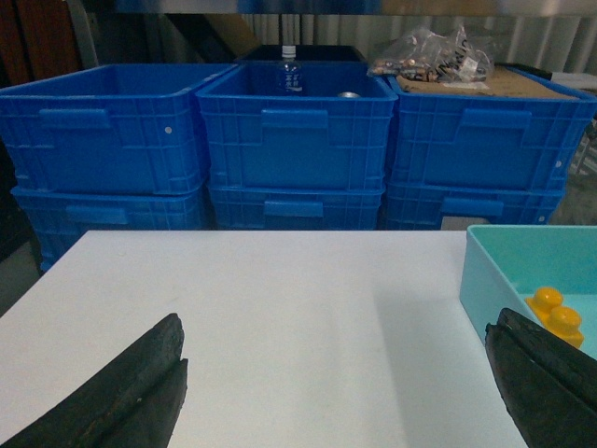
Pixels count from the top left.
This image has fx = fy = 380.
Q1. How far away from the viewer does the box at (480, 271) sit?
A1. 41.4 cm from the camera.

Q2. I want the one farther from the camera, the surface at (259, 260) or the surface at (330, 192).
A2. The surface at (330, 192), it's more distant.

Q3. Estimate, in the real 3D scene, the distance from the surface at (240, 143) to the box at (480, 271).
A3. Straight line: 41.0 cm.

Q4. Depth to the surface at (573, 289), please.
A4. The surface at (573, 289) sits about 48.8 cm away.

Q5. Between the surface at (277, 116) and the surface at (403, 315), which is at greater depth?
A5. The surface at (277, 116) is further away.

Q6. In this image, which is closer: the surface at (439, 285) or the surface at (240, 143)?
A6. The surface at (439, 285) is closer to the camera.

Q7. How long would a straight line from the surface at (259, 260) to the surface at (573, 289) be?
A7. ~42.3 cm

